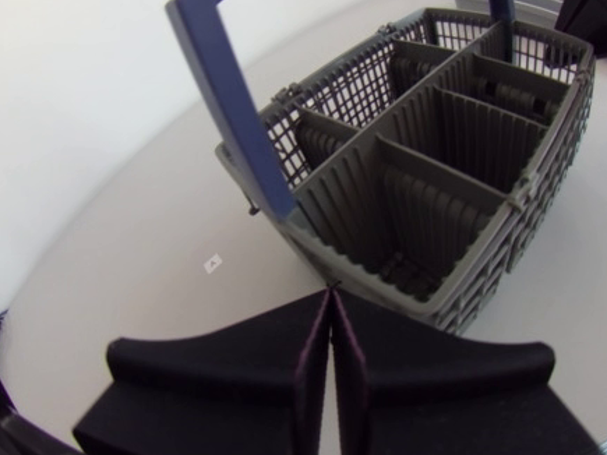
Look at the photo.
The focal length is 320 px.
Seen from the camera, of pixel <176, 194> and pixel <576, 311> the further one is pixel <176, 194>.
In camera coordinates, pixel <325, 9> has a depth of 60.1 cm.
From the viewpoint of this photo, pixel <557, 92> is 14.2 cm away.
Seen from the camera, pixel <512, 291> lies at a depth of 17.7 cm.
The distance between the lens and pixel <313, 150> is 21.9 cm.
Pixel <130, 221> lies at roughly 40.5 cm from the camera.
